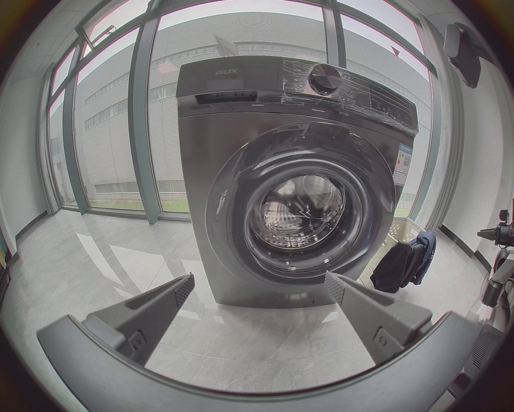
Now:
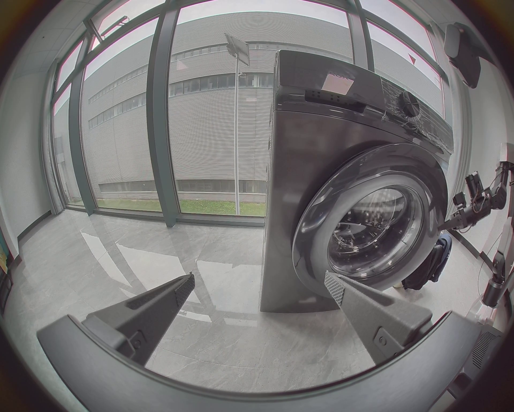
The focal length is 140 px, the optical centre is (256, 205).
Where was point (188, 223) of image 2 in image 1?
[168, 220]
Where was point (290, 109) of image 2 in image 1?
[188, 115]
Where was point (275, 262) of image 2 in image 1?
[208, 252]
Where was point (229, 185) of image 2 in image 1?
hidden
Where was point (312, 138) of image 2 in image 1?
[210, 136]
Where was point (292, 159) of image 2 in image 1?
[196, 157]
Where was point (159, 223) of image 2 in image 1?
[143, 220]
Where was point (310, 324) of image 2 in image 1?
[265, 320]
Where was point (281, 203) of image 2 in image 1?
[196, 196]
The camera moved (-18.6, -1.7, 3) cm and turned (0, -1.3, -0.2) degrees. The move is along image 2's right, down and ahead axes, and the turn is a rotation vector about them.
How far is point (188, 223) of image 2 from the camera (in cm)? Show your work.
Match in image 1: (168, 220)
Lens distortion: too large to triangulate
Depth ≈ 115.5 cm
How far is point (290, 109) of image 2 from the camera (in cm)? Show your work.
Match in image 1: (188, 115)
Lens distortion: too large to triangulate
Depth ≈ 20.7 cm
